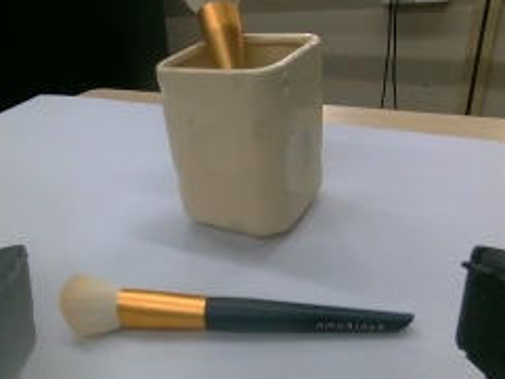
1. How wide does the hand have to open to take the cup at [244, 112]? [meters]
0.097m
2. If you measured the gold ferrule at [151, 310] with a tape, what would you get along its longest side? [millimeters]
44mm
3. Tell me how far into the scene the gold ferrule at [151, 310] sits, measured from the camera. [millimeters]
233mm
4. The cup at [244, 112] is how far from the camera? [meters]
0.242m
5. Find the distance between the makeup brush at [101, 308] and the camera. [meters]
0.233m
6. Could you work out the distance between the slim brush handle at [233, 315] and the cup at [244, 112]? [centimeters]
10.7cm
